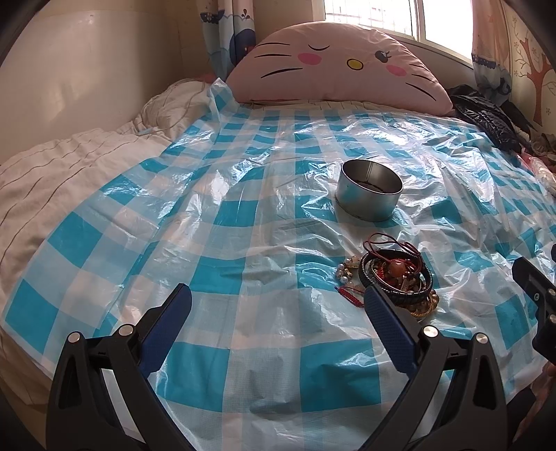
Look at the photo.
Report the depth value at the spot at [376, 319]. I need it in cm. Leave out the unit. 9.1
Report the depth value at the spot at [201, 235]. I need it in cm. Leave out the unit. 26.4
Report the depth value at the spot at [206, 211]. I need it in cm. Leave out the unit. 29.7
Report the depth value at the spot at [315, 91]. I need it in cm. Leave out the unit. 77.7
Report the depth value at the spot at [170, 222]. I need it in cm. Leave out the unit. 26.2
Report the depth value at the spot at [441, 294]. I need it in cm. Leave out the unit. 17.0
